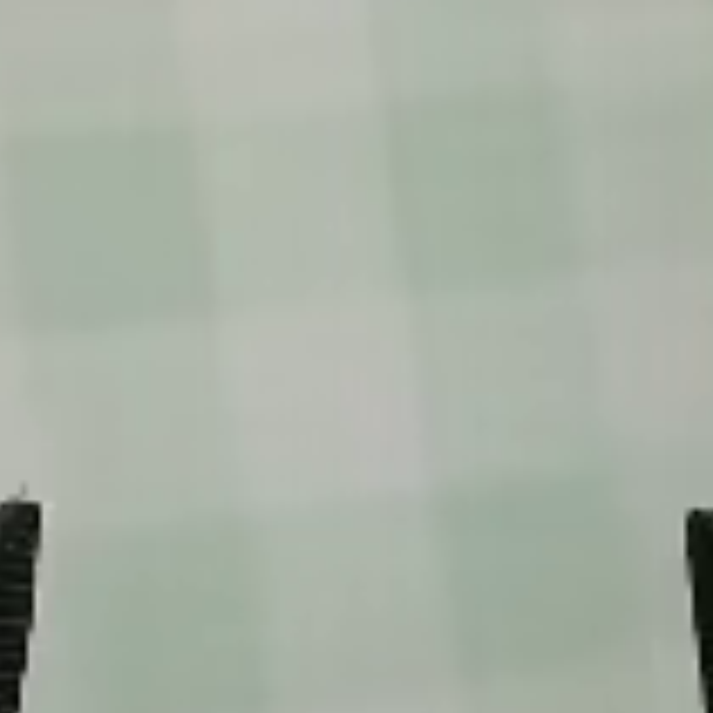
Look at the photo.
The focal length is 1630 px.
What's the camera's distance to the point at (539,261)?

33.9 centimetres.

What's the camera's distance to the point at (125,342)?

32.2 centimetres.

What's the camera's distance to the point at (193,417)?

32.5 centimetres.

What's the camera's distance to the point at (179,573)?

32.4 centimetres.

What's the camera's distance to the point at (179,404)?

32.4 centimetres.

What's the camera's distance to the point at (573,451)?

33.9 centimetres.

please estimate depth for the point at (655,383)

34.3 centimetres.

